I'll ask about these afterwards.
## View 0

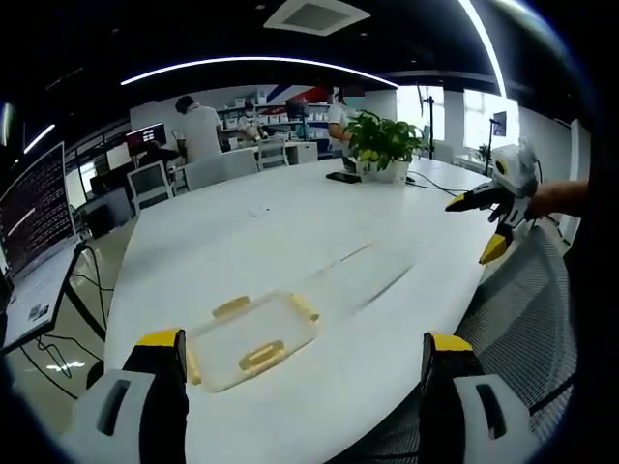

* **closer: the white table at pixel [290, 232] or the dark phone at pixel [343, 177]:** The white table.
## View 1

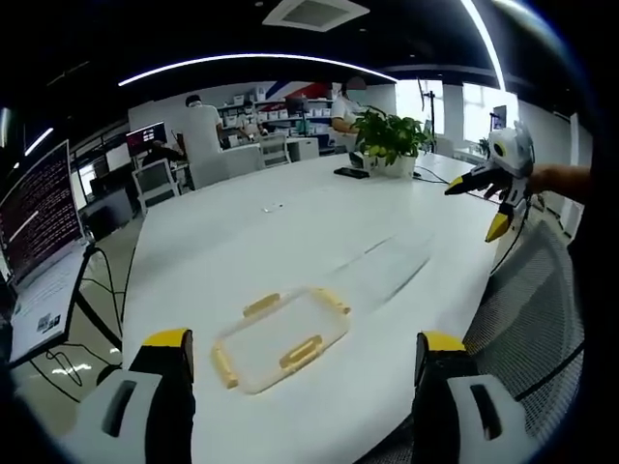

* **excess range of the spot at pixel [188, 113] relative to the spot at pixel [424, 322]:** 1.59 m.
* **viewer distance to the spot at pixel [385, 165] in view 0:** 0.80 m.
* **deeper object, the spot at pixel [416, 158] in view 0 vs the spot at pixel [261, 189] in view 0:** The spot at pixel [416, 158] in view 0.
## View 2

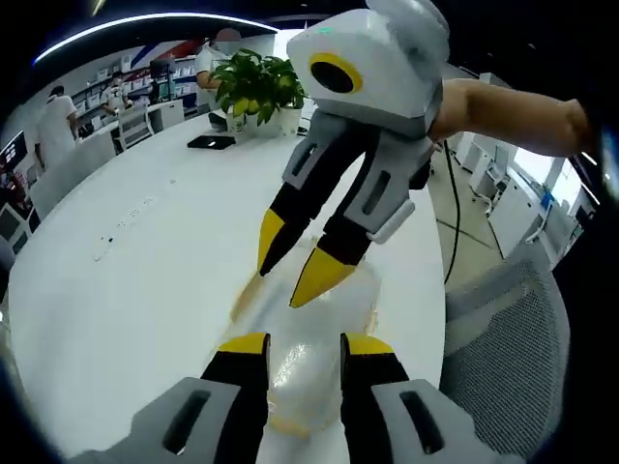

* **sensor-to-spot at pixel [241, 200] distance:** 0.37 m.
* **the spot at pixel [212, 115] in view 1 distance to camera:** 1.98 m.
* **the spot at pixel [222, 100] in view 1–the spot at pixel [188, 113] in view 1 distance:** 3.68 m.
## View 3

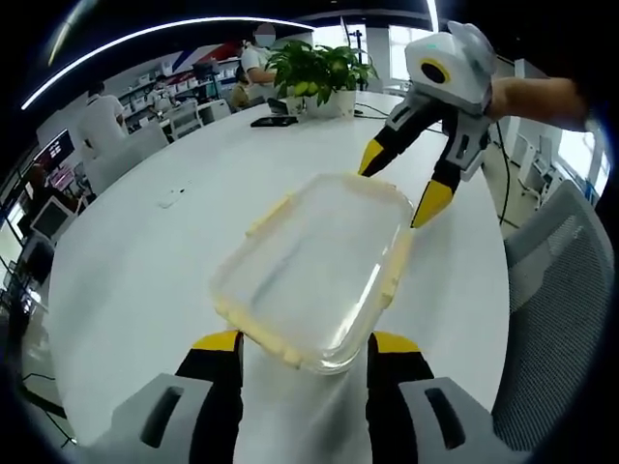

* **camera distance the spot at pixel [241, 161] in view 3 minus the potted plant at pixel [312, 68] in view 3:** -0.07 m.
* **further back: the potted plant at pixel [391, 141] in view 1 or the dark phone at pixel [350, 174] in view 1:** The dark phone.
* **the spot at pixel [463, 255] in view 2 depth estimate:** 1.52 m.
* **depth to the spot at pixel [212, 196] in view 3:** 0.33 m.
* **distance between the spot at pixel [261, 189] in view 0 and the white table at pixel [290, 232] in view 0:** 0.42 m.
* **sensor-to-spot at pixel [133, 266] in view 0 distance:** 0.40 m.
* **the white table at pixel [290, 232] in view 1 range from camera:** 0.49 m.
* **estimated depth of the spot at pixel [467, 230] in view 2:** 1.82 m.
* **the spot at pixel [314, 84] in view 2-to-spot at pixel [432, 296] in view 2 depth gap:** 0.18 m.
